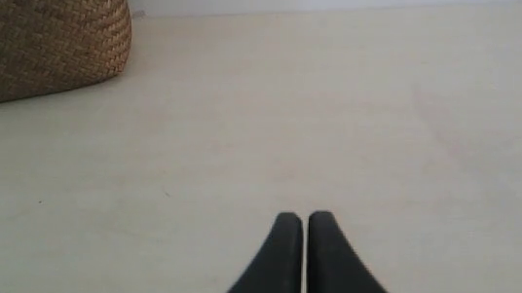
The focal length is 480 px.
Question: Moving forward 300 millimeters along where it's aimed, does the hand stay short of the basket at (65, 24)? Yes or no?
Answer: yes

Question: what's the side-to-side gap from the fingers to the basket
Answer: left by 228 millimeters

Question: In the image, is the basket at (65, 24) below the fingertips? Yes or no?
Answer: no

